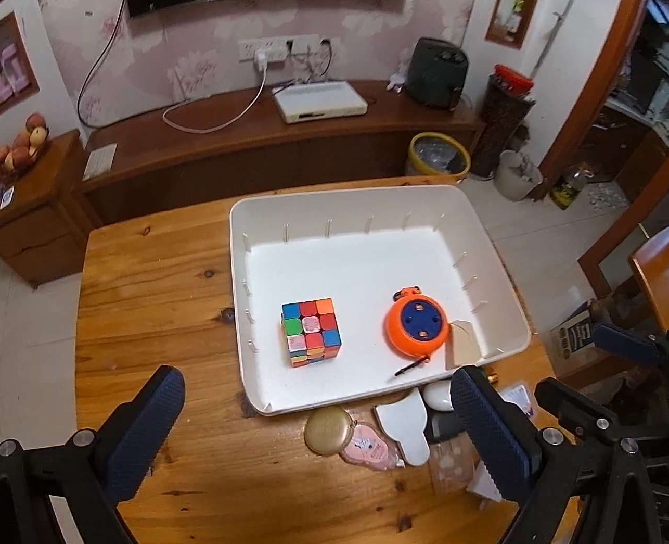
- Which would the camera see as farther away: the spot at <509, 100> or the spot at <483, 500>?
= spot at <509, 100>
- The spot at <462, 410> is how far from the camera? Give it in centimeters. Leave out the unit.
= 9.8
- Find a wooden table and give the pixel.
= <158, 294>
